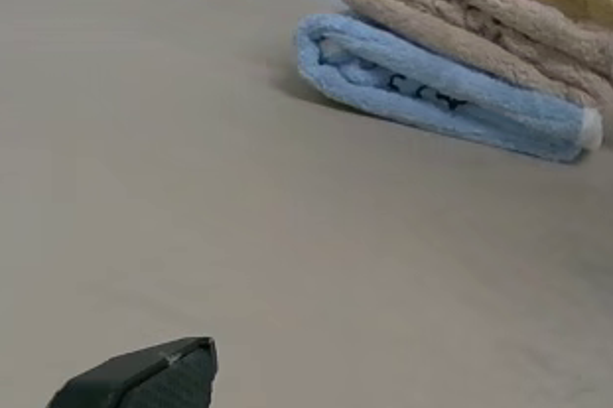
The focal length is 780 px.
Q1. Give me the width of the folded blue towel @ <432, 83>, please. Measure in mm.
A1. 32 millimetres

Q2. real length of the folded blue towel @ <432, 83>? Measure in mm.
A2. 144 millimetres

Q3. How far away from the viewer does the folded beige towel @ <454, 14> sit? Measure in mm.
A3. 342 millimetres

